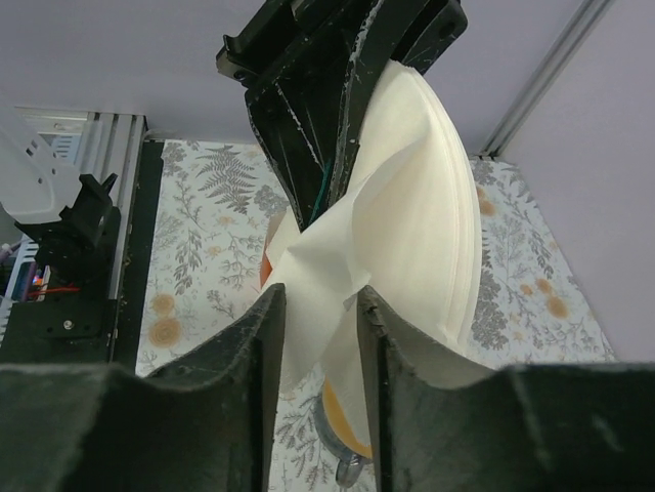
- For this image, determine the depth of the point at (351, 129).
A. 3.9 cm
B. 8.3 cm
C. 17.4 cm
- C
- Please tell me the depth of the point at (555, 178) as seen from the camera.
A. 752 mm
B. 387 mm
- A
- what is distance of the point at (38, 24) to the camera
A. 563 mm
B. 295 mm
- A
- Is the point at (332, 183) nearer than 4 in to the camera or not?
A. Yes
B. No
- B
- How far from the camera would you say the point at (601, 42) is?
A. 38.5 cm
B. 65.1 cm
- B
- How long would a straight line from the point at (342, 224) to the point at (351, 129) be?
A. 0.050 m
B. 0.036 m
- A
